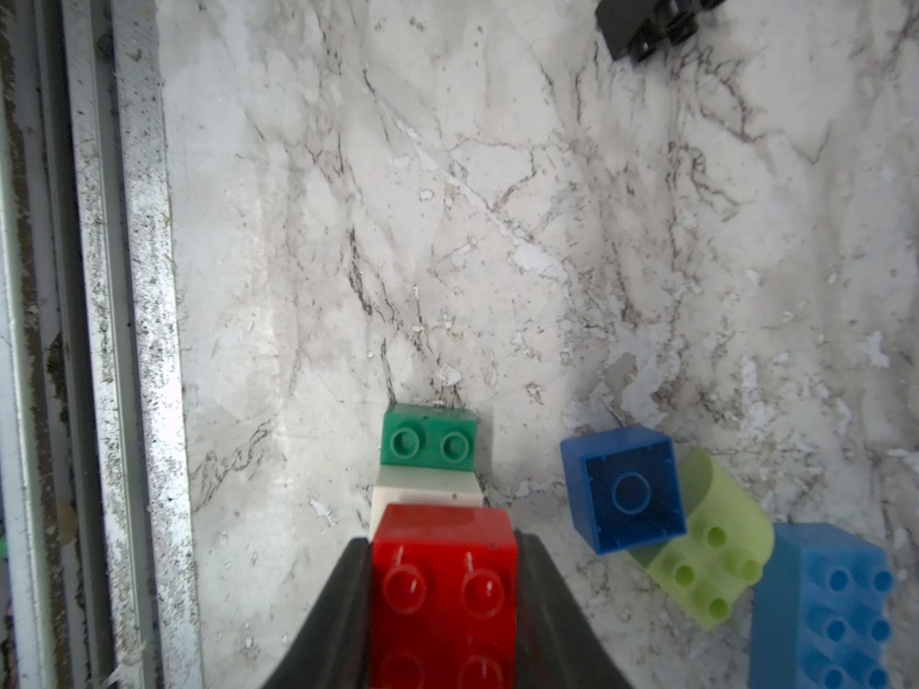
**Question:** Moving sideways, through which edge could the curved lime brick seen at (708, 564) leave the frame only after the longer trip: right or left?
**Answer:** left

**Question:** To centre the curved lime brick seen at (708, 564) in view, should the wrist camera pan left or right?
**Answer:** right

